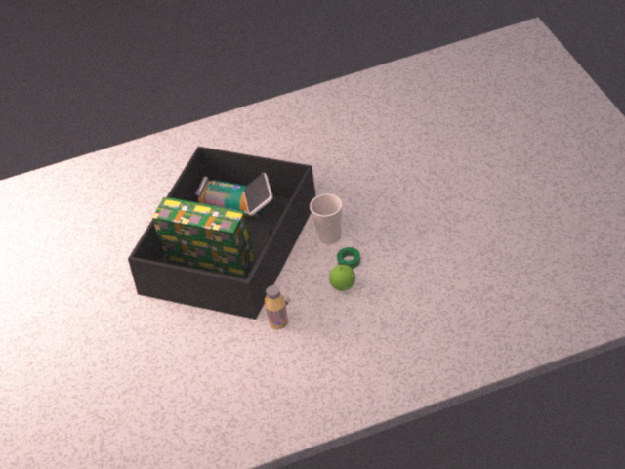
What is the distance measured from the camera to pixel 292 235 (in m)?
3.198

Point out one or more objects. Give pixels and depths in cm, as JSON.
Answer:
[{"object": "bottle", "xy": [275, 308], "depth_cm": 298.9}, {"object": "phone", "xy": [258, 193], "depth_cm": 318.5}]

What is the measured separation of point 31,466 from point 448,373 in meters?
0.899

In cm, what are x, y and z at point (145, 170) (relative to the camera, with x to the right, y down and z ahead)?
(-42.6, -16.4, 347.5)

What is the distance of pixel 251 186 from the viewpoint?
10.640 ft

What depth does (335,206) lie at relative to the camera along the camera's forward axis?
125.92 inches

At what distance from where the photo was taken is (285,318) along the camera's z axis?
9.931 feet

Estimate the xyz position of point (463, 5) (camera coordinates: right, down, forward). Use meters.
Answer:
(0.581, -0.882, 5.229)

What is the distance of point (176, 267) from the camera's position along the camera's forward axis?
3.042m

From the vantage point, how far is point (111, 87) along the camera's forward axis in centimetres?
508.4

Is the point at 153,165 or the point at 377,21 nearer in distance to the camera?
the point at 153,165

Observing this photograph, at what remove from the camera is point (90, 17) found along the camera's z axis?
17.819 feet

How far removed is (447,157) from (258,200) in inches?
20.92

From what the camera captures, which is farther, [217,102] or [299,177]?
[217,102]

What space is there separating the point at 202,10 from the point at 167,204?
2417 millimetres

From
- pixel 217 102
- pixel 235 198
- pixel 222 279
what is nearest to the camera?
pixel 222 279

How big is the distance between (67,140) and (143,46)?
578 mm

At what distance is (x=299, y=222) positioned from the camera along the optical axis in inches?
127.04
